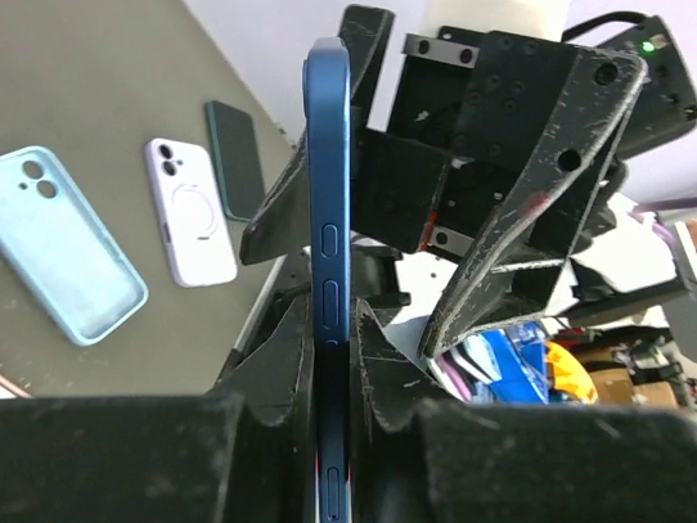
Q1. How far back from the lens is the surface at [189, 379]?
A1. 44.6 cm, roughly.

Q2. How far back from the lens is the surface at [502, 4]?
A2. 20.6 cm, roughly.

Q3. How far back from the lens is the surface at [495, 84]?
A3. 19.9 cm, roughly.

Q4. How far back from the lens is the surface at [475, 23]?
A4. 21.3 cm, roughly.

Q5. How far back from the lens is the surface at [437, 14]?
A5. 21.9 cm, roughly.

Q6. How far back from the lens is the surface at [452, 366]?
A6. 85.0 cm, roughly.

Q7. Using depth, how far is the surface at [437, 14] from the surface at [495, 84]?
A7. ~4.8 cm

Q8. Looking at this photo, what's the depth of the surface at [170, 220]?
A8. Close to 46.7 cm.

